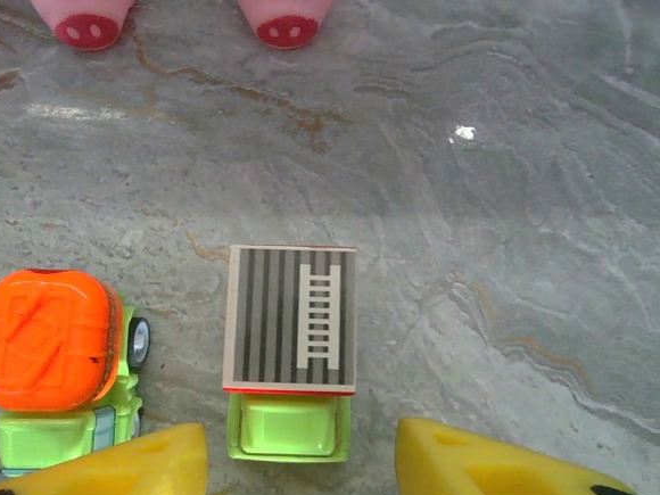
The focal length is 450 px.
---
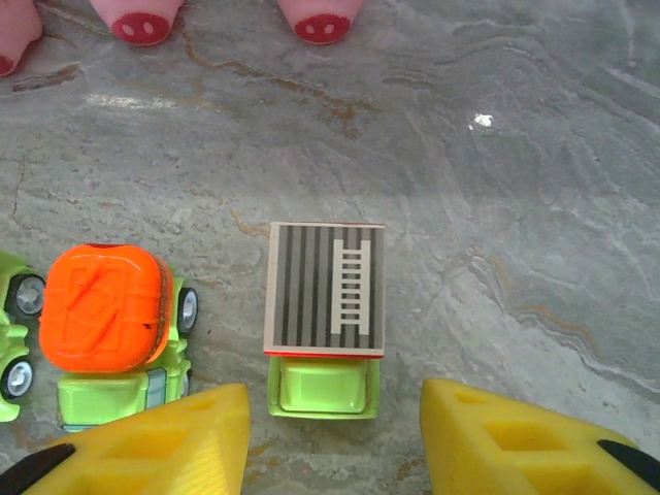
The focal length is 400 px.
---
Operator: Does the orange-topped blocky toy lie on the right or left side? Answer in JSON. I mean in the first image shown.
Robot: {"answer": "left"}
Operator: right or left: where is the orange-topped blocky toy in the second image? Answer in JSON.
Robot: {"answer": "left"}
